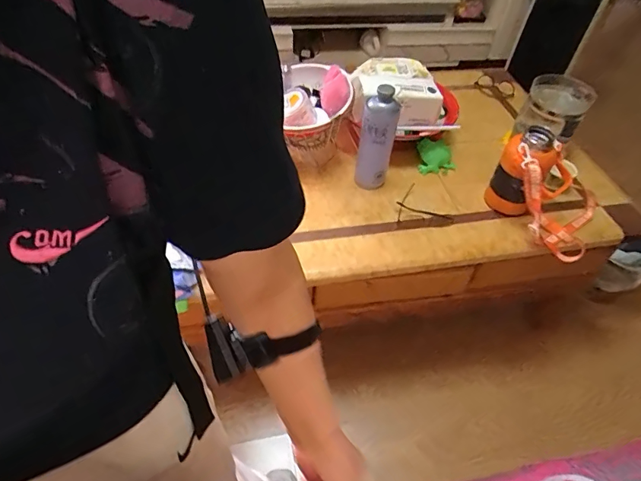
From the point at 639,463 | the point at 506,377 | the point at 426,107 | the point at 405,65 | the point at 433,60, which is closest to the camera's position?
the point at 639,463

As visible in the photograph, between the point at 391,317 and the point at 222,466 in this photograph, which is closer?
the point at 222,466

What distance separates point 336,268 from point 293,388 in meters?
0.507

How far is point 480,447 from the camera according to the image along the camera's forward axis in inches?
47.20

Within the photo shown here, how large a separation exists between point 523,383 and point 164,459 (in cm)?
122.0

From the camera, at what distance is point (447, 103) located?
116.2 cm

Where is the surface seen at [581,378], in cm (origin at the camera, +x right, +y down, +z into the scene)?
(82.8, 43.8, 137.0)

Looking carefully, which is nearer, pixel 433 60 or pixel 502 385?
pixel 502 385

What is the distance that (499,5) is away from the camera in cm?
224.8

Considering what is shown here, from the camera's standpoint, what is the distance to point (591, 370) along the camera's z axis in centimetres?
137.5

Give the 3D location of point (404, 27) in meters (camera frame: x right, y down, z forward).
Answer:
(0.467, -1.184, 2.405)

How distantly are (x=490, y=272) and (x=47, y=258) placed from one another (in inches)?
40.61

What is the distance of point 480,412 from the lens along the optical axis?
127.4cm

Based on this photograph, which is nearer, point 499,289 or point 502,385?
point 499,289

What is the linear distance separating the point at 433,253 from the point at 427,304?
27.1cm

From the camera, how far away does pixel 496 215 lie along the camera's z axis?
104.3 centimetres

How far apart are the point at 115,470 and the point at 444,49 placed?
241.0 centimetres

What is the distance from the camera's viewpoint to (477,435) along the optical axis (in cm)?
122.9

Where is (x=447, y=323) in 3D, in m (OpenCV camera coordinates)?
(0.373, 0.242, 1.266)

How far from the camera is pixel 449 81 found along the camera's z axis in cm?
155.7

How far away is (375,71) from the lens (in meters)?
1.208

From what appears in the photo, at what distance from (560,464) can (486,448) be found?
31.7 centimetres

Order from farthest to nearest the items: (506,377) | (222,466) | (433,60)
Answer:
(433,60) > (506,377) > (222,466)
